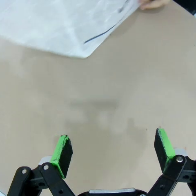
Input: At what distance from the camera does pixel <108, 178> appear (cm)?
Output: Estimated at 26.2 cm.
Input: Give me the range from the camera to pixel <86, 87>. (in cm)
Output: I'd estimate 29.7 cm.
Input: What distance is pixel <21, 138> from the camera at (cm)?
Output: Somewhere near 27.7 cm.
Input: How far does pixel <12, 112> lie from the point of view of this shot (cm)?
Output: The depth is 28.8 cm.
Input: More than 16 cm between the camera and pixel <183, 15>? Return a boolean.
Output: True
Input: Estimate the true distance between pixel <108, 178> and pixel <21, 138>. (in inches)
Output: I get 7.7 in.
